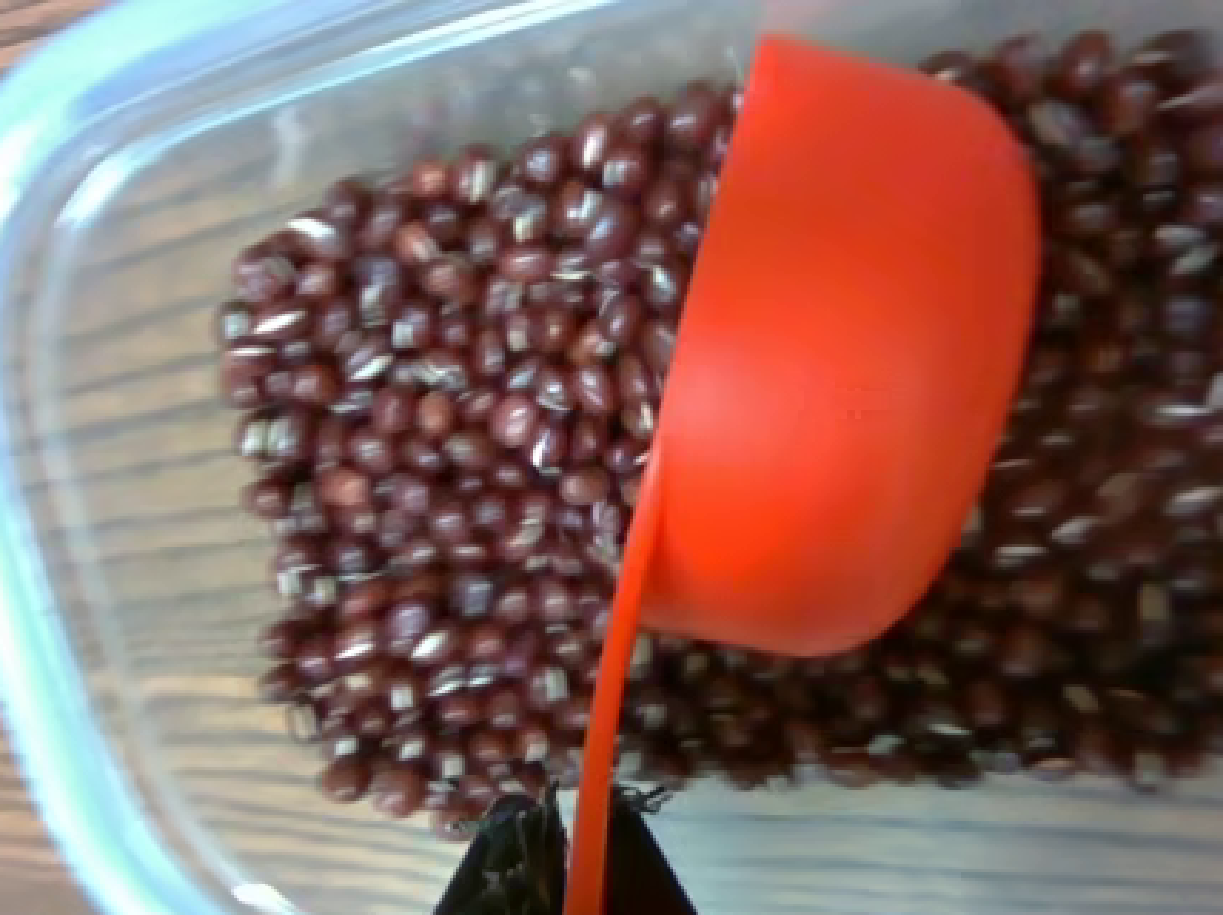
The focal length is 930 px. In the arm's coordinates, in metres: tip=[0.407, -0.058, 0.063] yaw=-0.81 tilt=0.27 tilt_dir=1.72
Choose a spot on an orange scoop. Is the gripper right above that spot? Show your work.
Orange scoop: pixel (859, 309)
Spot straight below the gripper: (646, 690)
Offset right in the image ≈ 0.023 m
Offset up in the image ≈ 0.054 m
Image right, in the arm's axes = (cos(yaw), sin(yaw)) = (cos(-0.81), sin(-0.81)) = (0.689, -0.724)
Image up, in the arm's axes = (-sin(yaw), cos(yaw)) = (0.724, 0.689)
Move = offset right · image right + offset up · image up = 0.023 · (0.689, -0.724) + 0.054 · (0.724, 0.689) = (0.055, 0.021) m
New position = tip + move = (0.407, -0.058) + (0.055, 0.021) = (0.462, -0.037) m
Distance to move = √(0.055² + 0.021²) = 0.059 m
Lined up (within 0.02 m)? 0.059 ≥ 0.02, so no
